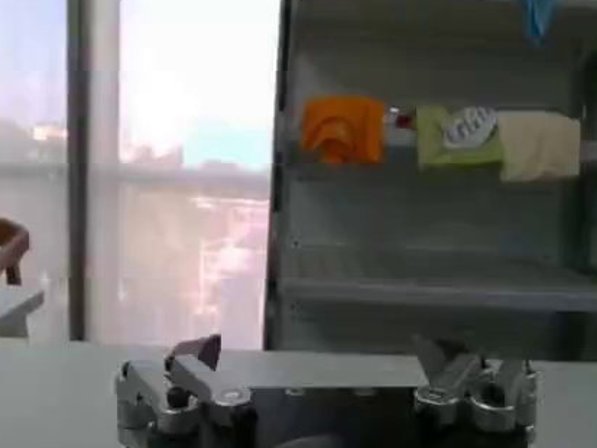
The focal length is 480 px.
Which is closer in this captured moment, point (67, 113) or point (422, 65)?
point (422, 65)

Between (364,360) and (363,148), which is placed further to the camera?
(363,148)

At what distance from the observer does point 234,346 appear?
5.619 feet

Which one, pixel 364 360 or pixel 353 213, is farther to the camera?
pixel 353 213

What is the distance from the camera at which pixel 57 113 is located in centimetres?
162.8

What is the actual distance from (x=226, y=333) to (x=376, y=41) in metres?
1.096

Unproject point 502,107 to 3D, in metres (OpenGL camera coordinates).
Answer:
(0.626, 0.358, -1.472)

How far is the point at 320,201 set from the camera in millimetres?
1447

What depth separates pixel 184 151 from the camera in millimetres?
1636

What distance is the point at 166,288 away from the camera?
169.6 centimetres

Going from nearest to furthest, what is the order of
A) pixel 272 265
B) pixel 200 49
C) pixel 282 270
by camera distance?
pixel 272 265, pixel 282 270, pixel 200 49

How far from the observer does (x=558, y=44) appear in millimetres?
1412

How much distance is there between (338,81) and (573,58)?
71.9 cm

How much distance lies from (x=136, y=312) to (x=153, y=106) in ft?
2.408

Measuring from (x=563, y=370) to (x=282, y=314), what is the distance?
981mm

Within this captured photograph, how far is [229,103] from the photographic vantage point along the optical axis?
1.611 m

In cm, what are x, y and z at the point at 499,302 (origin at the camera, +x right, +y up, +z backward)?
(47.0, -18.4, -111.7)

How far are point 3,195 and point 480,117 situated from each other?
1.566 meters

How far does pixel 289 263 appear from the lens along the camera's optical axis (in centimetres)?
126.5

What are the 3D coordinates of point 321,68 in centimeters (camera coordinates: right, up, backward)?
(6.9, 46.5, -143.2)

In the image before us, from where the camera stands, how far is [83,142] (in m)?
1.632

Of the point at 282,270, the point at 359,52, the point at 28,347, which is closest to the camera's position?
the point at 28,347

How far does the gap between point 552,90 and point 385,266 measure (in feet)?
2.569
